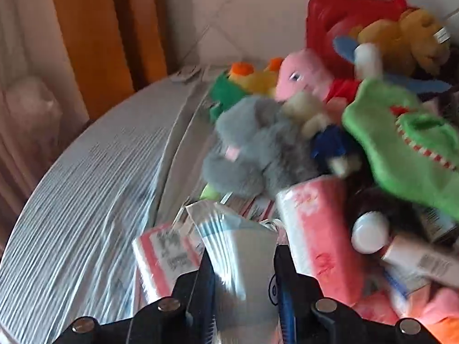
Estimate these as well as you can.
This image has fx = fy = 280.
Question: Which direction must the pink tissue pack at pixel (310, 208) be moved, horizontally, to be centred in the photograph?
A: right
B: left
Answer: B

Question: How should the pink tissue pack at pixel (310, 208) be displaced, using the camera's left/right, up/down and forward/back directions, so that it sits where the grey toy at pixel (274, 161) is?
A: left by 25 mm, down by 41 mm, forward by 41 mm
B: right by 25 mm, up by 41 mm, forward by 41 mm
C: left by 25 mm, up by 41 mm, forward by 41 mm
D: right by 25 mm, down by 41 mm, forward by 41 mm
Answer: C

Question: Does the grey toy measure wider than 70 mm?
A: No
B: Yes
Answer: B

